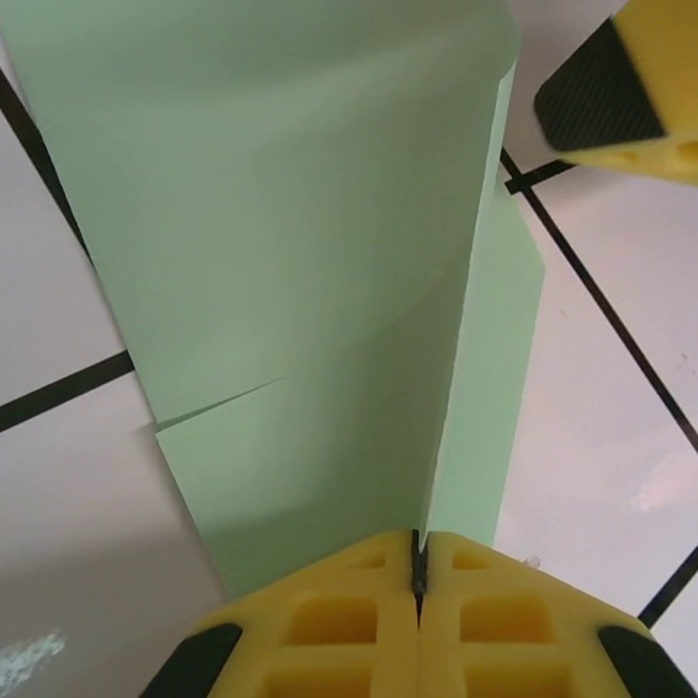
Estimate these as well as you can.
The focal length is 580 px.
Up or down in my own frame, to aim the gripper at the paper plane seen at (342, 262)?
Up.
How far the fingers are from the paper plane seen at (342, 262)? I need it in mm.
63 millimetres.
